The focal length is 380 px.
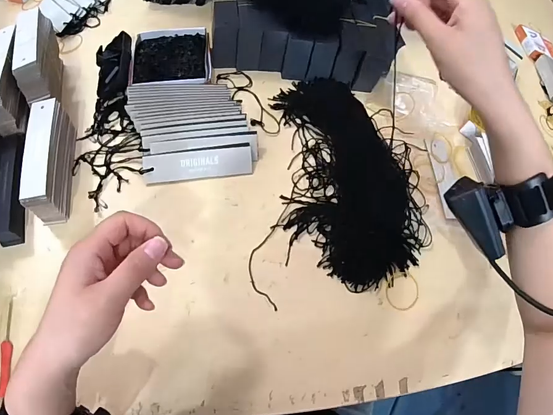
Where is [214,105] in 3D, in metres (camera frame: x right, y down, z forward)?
(-0.073, -0.123, 0.440)

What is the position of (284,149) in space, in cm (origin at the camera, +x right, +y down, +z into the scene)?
(1.0, -7.1, 46.5)

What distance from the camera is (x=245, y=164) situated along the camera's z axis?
0.440 metres

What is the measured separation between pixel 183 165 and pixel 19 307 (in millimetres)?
249

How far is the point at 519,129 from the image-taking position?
0.224 m

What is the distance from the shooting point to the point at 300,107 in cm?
49.6

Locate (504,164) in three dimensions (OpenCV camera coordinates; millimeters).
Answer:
(175, -37, 254)

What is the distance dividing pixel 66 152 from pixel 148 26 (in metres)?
0.264

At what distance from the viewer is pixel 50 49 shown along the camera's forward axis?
1.317ft

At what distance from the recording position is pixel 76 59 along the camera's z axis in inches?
19.13

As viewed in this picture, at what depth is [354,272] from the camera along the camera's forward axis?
0.412m

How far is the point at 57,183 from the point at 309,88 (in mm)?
347

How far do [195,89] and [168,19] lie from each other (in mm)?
193

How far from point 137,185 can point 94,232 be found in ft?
0.600

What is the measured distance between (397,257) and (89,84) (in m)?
0.463

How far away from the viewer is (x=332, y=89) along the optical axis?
51.6 cm

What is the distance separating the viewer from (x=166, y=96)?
1.440ft

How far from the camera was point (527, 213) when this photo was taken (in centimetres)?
24.4
